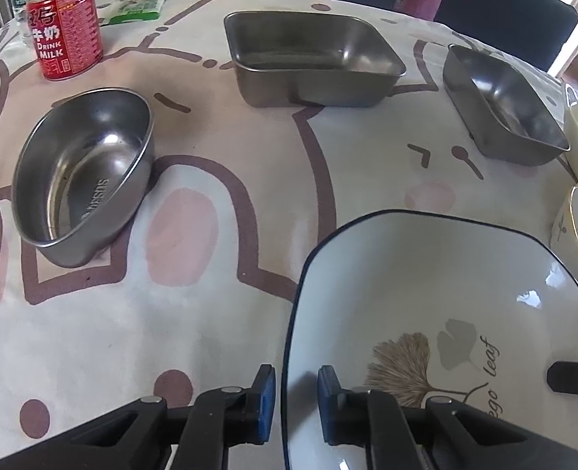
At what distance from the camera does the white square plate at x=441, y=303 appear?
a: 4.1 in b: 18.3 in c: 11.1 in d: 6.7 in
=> d
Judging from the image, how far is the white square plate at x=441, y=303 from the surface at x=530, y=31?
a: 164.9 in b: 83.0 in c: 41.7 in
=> c
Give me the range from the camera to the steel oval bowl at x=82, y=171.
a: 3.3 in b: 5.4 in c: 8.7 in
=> c
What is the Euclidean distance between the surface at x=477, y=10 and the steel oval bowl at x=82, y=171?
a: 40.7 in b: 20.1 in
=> a
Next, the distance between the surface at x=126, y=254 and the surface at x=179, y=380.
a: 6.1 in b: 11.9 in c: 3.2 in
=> c
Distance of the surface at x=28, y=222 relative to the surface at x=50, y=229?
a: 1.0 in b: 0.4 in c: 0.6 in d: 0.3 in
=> a
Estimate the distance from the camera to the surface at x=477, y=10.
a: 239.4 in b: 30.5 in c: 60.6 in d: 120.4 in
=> b
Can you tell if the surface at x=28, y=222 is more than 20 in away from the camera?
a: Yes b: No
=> b
